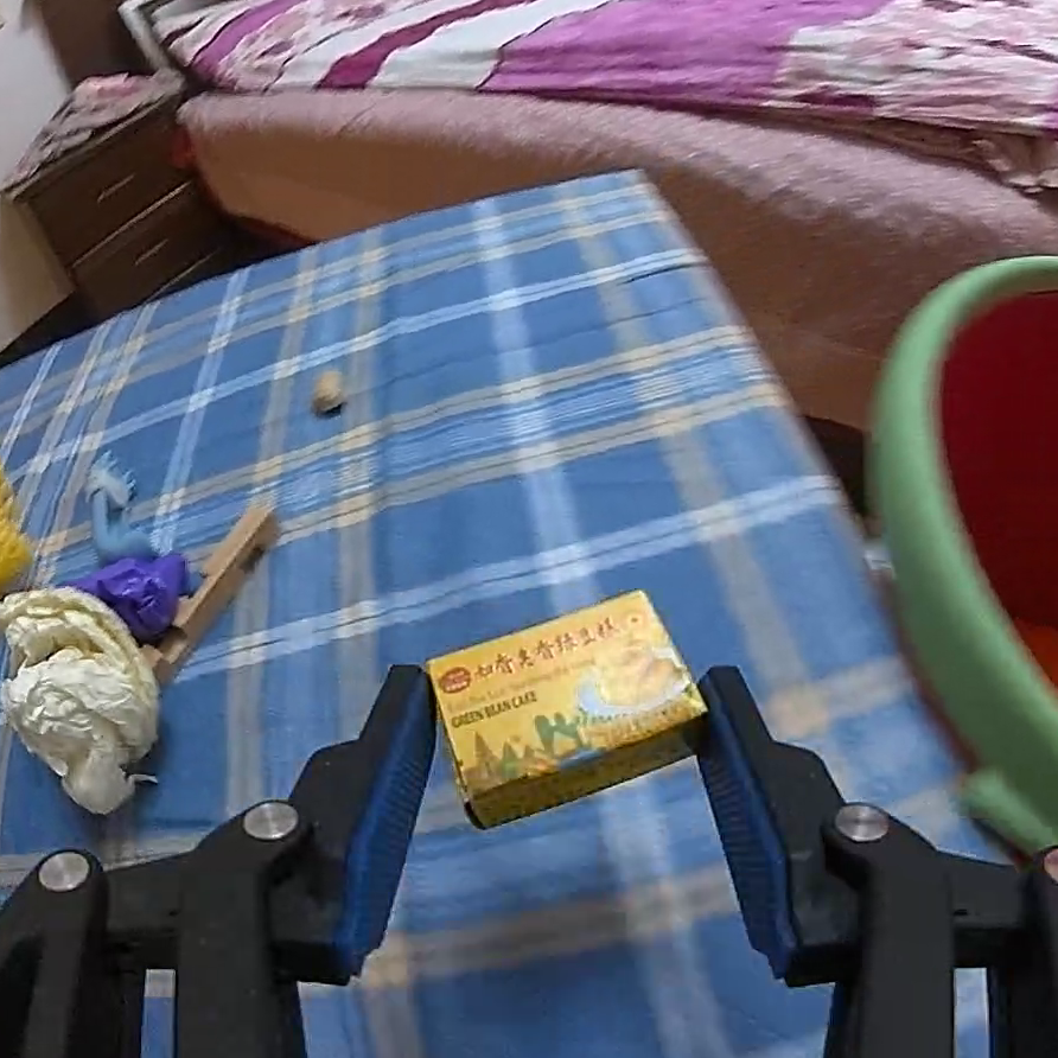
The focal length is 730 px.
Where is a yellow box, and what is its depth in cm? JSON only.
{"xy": [566, 722], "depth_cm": 10.8}
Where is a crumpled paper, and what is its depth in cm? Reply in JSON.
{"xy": [80, 699], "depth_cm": 16.2}
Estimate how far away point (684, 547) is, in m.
0.215
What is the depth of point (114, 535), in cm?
24.5
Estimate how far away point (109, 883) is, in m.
0.064
